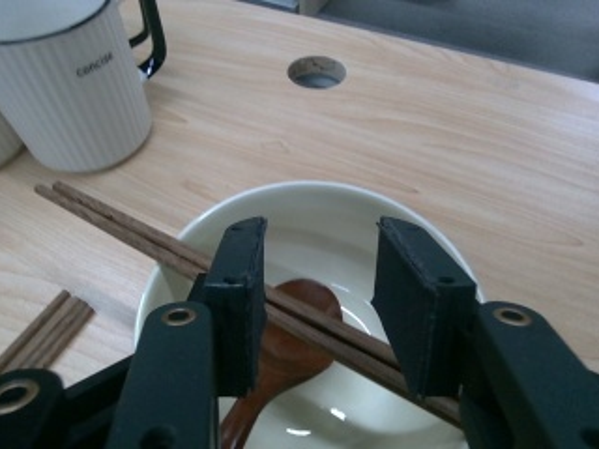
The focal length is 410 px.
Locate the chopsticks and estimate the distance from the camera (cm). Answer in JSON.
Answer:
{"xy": [173, 251], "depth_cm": 14.3}

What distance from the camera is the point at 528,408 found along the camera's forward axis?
0.171 ft

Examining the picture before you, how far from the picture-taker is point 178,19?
0.398 meters

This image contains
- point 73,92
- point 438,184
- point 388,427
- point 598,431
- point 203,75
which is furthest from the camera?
point 203,75

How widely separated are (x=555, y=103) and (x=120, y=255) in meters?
0.337

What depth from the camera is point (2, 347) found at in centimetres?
19.9

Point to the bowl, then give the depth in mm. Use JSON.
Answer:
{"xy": [326, 242], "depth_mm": 191}

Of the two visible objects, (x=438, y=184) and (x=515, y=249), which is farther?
(x=438, y=184)

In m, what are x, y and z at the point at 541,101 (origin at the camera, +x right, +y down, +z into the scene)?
(0.191, -0.097, 0.324)

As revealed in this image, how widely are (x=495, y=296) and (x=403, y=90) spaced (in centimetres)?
18.5

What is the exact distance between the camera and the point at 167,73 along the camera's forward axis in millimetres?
341

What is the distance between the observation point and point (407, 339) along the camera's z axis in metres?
0.084

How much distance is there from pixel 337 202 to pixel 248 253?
0.318 feet

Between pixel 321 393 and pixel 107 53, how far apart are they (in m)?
0.213

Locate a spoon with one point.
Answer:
[289,339]

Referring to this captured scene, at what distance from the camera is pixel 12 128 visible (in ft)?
0.867

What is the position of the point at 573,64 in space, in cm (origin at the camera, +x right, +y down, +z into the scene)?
(94.7, -55.4, 142.3)

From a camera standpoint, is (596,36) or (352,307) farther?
(596,36)

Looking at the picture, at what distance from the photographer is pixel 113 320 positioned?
0.208m

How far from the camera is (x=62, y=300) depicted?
0.212m
